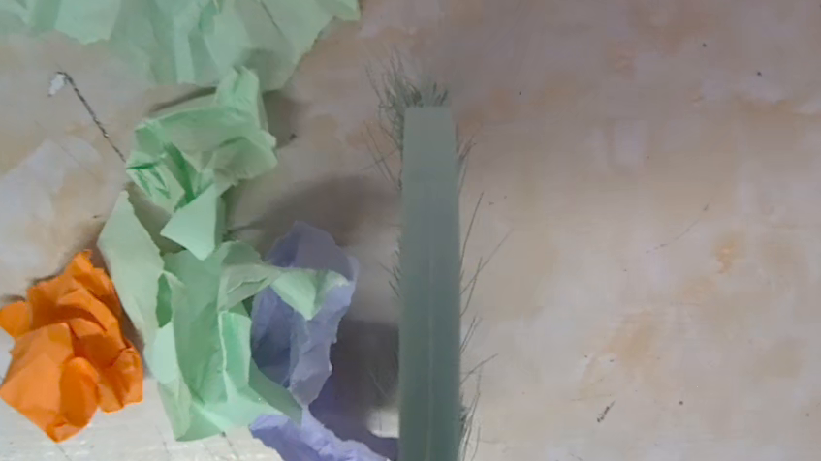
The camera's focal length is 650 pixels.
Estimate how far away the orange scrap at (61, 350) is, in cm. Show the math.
Actual span ≈ 4.2 cm
Edge pixels: (29, 288), (94, 413)
Apparent span = sqrt((94 - 29)^2 + (413 - 288)^2) = 141 px
Distance from the camera = focal length * actual span / apparent span = 650 * 4.2 / 141 = 19.4 cm
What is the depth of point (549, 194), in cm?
23.1
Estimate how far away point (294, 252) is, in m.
0.21
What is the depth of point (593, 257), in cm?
23.6
